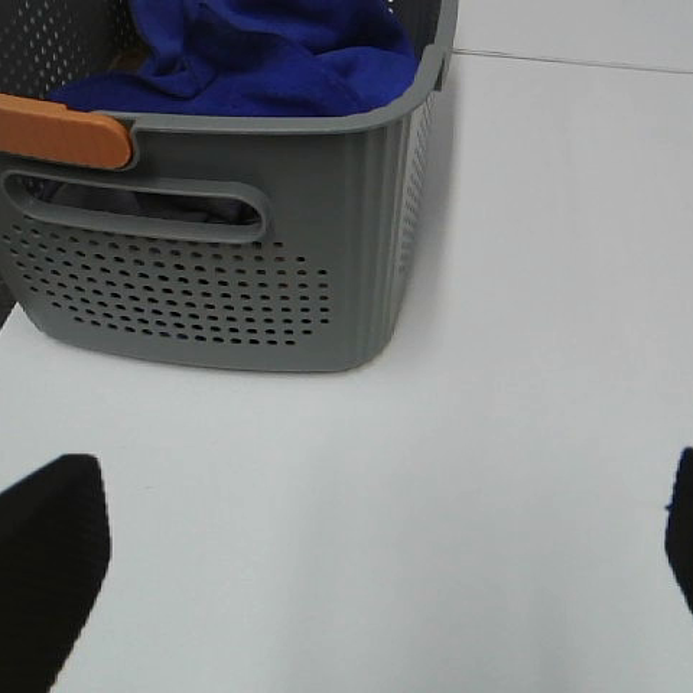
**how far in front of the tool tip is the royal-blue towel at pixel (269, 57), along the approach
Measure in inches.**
16.7 inches.

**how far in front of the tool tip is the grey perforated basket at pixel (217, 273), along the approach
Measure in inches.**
9.5 inches.

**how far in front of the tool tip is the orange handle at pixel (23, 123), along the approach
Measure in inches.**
7.6 inches.

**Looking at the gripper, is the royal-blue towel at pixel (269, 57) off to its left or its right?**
Left.

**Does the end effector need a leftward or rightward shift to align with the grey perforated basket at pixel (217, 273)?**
Left.

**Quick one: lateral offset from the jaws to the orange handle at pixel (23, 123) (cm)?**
Left by 14.2 centimetres.

